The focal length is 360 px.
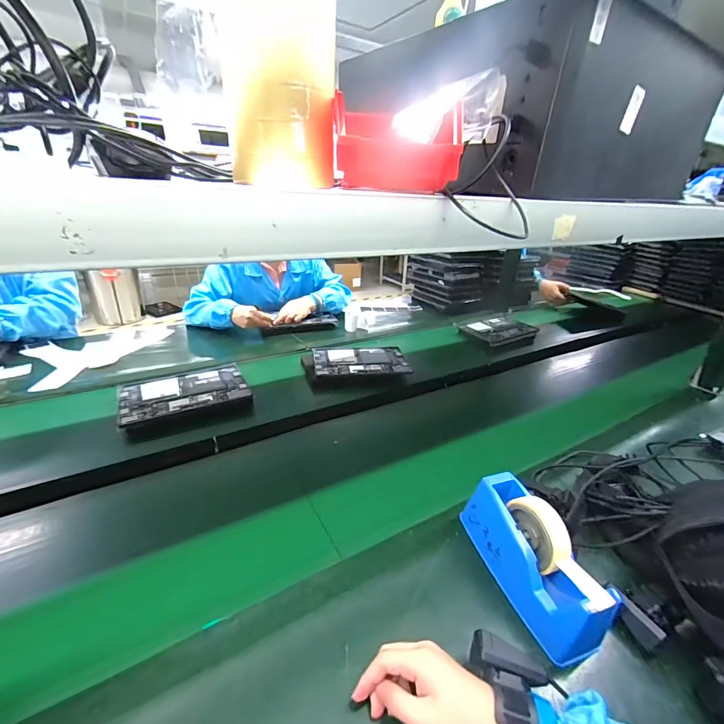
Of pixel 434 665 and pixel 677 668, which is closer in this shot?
pixel 434 665

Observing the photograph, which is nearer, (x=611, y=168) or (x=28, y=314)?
(x=611, y=168)

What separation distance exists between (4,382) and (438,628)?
107.3 centimetres

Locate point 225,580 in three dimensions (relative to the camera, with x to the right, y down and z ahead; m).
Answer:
(-0.184, 0.296, 0.490)

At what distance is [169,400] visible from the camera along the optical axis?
766mm

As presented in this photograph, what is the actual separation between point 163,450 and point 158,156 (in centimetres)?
58.1

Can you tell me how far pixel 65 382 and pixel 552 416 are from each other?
124.8 centimetres

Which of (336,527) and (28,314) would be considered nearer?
(336,527)

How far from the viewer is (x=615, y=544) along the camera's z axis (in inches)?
20.87

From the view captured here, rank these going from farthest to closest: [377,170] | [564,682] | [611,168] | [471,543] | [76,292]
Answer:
1. [76,292]
2. [471,543]
3. [611,168]
4. [564,682]
5. [377,170]

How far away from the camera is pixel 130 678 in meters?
0.365

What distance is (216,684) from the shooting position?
1.225 ft

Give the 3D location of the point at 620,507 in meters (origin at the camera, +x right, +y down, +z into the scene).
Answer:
(0.388, 0.219, 0.543)

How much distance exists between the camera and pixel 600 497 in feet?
1.864

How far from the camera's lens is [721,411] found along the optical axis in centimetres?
91.5

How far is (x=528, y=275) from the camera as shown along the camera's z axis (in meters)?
1.642

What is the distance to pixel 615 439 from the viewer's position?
85.3cm

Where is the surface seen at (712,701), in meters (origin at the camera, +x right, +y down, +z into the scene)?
(0.364, 0.352, 0.376)

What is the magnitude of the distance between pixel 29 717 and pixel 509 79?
2.502 feet

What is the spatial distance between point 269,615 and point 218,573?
0.116 metres

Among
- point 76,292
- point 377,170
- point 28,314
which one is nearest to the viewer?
point 377,170

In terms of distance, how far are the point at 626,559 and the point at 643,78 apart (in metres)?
0.612

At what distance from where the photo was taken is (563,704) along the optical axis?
0.369 metres
